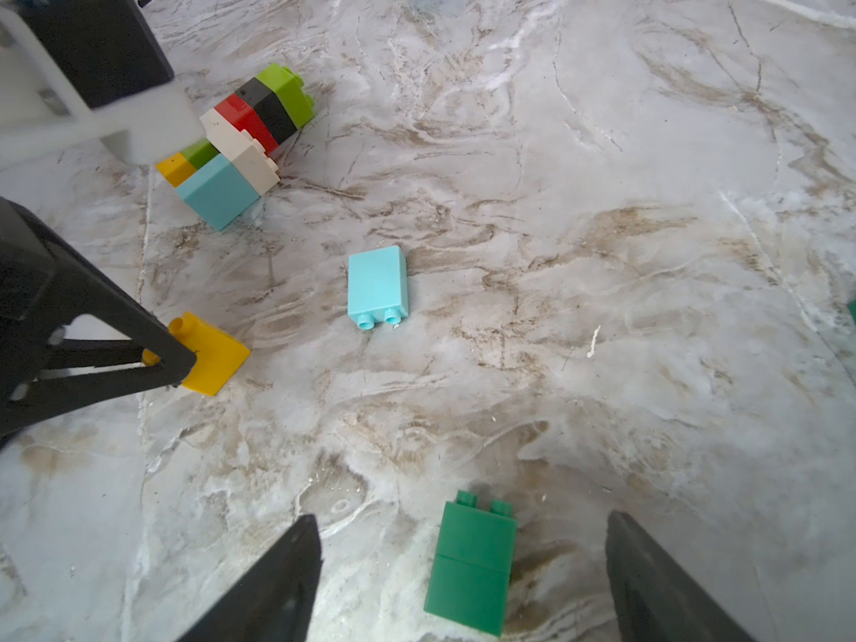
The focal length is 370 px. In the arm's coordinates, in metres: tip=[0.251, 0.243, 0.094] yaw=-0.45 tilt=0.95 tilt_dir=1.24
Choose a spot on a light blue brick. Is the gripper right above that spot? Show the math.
Light blue brick: at (376, 268)
Where the gripper would land: (492, 531)
Error right in the image ~ -0.065 m
Error up in the image ~ 0.126 m
Image right, in the arm's axes = (cos(yaw), sin(yaw)) = (cos(-0.45), sin(-0.45)) = (0.900, -0.435)
Image up, in the arm's axes = (-sin(yaw), cos(yaw)) = (0.435, 0.900)
Move = error right * image right + error up * image up = -0.065 * (0.900, -0.435) + 0.126 * (0.435, 0.900) = (-0.004, 0.142) m
Target = tip + move = (0.251, 0.243) + (-0.004, 0.142) = (0.247, 0.385) m
Length of the move = sqrt((-0.004)**2 + 0.142**2) = 0.142 m
Lined up (within 0.02 m)? 0.142 >= 0.02, so no
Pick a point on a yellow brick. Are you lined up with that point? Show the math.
Yellow brick: at (173, 171)
Where the gripper would land: (492, 531)
Error right in the image ~ -0.213 m
Error up in the image ~ 0.202 m
Image right, in the arm's axes = (cos(yaw), sin(yaw)) = (cos(-0.45), sin(-0.45)) = (0.900, -0.435)
Image up, in the arm's axes = (-sin(yaw), cos(yaw)) = (0.435, 0.900)
Move = error right * image right + error up * image up = -0.213 * (0.900, -0.435) + 0.202 * (0.435, 0.900) = (-0.104, 0.274) m
Target = tip + move = (0.251, 0.243) + (-0.104, 0.274) = (0.147, 0.517) m
Length of the move = sqrt((-0.104)**2 + 0.274**2) = 0.293 m
Lined up (within 0.02 m)? 0.293 >= 0.02, so no
